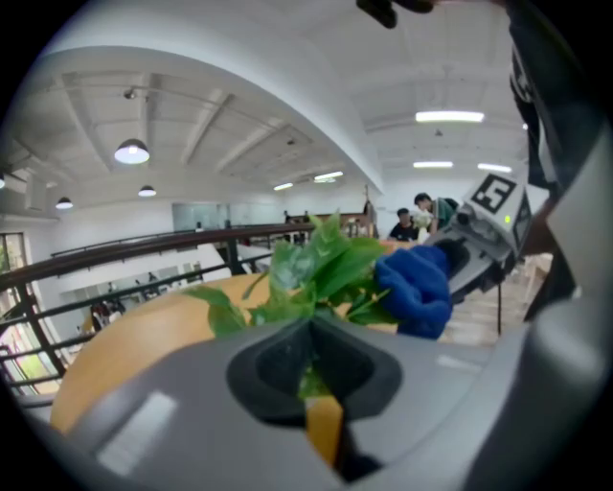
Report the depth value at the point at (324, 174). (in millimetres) 5835
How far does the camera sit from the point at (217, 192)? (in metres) 5.627
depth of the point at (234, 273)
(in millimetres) 894
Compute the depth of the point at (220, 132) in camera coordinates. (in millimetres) 3019
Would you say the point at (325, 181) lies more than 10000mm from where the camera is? No.
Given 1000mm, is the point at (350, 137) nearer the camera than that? No.
